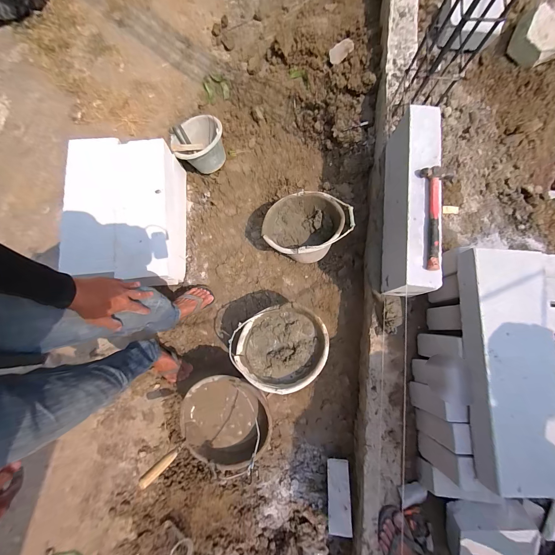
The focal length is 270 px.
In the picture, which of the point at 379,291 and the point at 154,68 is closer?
the point at 379,291

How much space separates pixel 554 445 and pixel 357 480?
20.25 inches

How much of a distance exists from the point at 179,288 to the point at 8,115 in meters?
1.040

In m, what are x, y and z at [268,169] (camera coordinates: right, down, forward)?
(-0.042, -0.498, 1.229)

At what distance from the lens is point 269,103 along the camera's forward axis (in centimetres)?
129.2

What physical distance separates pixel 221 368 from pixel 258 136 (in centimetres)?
106.3

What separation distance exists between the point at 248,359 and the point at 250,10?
1761mm

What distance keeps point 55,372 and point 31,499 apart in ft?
2.553

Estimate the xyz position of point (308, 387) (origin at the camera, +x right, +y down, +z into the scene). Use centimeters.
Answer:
(11.5, 40.8, 99.3)

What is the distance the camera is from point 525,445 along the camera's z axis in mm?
590

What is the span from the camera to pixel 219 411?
2.878 feet

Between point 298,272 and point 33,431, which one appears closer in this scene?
point 33,431

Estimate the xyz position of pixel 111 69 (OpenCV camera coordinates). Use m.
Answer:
(-0.815, -1.018, 1.308)

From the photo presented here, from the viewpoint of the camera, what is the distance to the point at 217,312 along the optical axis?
3.617 feet

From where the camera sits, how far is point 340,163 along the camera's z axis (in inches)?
45.52

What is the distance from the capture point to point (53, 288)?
42.9 cm

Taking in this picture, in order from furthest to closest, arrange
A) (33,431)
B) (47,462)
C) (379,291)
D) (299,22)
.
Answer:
(299,22) > (47,462) > (379,291) > (33,431)

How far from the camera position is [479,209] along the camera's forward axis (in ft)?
3.298

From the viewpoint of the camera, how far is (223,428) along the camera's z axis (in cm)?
87.5

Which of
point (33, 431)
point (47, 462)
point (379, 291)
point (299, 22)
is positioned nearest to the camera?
point (33, 431)

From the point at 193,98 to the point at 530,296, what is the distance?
1.577 meters

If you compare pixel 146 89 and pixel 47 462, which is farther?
pixel 146 89

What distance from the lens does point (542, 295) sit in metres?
0.657
